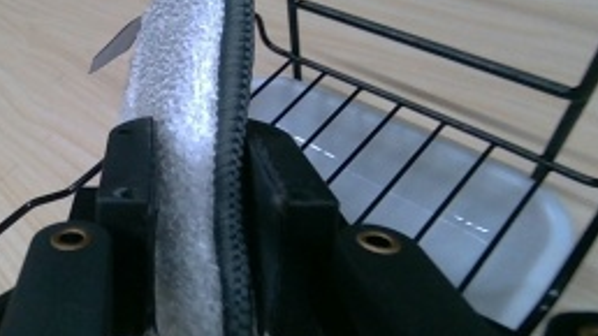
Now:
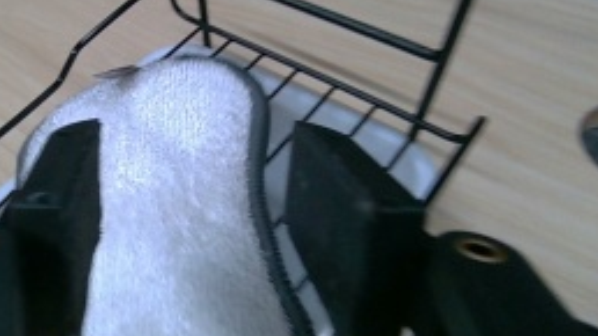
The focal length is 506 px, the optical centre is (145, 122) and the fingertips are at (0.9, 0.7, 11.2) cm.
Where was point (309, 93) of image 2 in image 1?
[416, 130]
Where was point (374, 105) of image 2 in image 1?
[491, 143]
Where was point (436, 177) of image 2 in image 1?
[579, 227]
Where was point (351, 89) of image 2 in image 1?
[462, 125]
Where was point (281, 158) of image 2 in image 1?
[389, 200]
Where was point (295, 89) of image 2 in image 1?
[400, 125]
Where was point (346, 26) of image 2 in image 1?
[459, 60]
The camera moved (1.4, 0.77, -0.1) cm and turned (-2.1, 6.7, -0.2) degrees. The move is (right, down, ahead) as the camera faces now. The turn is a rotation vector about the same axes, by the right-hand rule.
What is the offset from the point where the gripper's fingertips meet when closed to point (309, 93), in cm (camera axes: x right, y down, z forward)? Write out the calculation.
In image 1: (416, 130)
Lens distortion: small
With the camera's turn undone = (416, 130) rotated by (2.1, -6.7, 0.2) degrees = (344, 112)
Shift in x = 344 - 309 = 35 px
Pixels from centre = 344 - 145 = 199 px
Depth = (focal length * move right - pixels from centre * move ahead) / shift = (506 * 1.4 - 199 * (-0.1)) / 35 = (708.4 - (-19.9)) / 35 = 728.3 / 35 = 20.8 cm
Right of the camera = (x - centre x) * depth / focal length = (309 - 145) * 20.8 / 506 = 6.7 cm
Down from the camera = (y - centre y) * depth / focal length = (93 - 122) * 20.8 / 506 = -1.2 cm
Offset = (right, down, depth) - fingertips = (6.7, -1.2, 20.8) - (0.9, 0.7, 11.2) = (5.8, -1.9, 9.6) cm
If I closed now, would that point be between the fingertips? no
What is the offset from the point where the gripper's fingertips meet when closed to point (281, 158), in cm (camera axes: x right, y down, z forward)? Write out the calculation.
In image 1: (389, 200)
Lens distortion: small
With the camera's turn undone = (389, 200) rotated by (2.1, -6.7, 0.2) degrees = (318, 179)
Shift in x = 318 - 281 = 37 px
Pixels from centre = 318 - 145 = 173 px
Depth = (focal length * move right - pixels from centre * move ahead) / shift = (506 * 1.4 - 173 * (-0.1)) / 37 = (708.4 - (-17.3)) / 37 = 725.7 / 37 = 19.6 cm
Right of the camera = (x - centre x) * depth / focal length = (281 - 145) * 19.6 / 506 = 5.3 cm
Down from the camera = (y - centre y) * depth / focal length = (158 - 122) * 19.6 / 506 = 1.4 cm
Offset = (right, down, depth) - fingertips = (5.3, 1.4, 19.6) - (0.9, 0.7, 11.2) = (4.4, 0.7, 8.4) cm
If I closed now, would that point be between the fingertips? no
